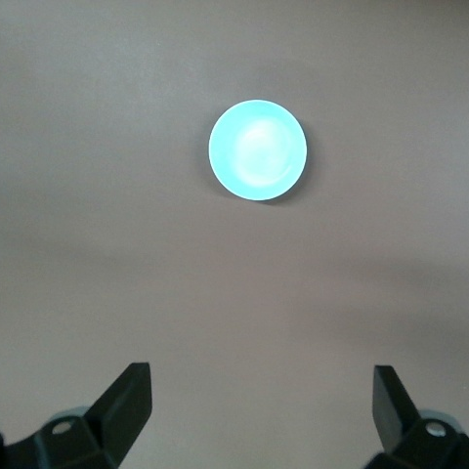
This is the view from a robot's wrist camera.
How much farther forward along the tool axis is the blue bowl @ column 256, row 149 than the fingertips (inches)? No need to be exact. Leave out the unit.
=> 14
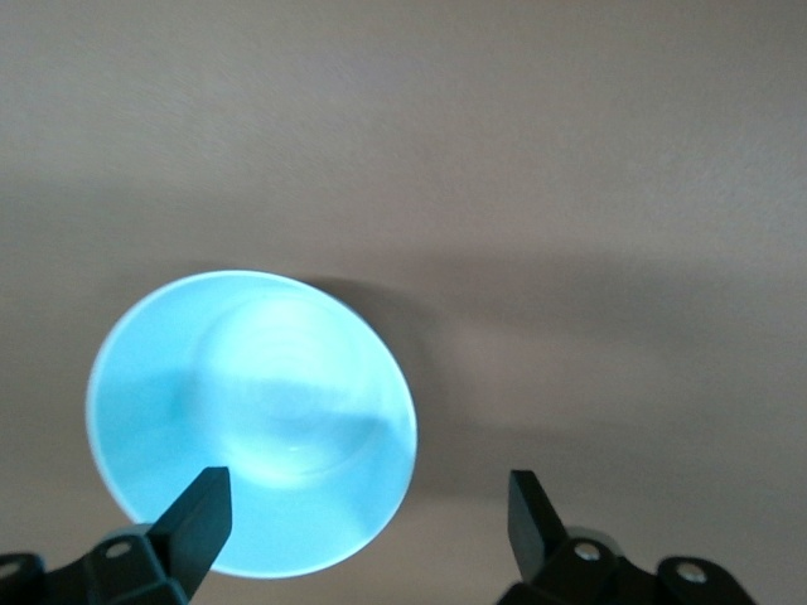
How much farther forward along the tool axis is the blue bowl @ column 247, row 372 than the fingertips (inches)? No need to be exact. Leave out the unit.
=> 2
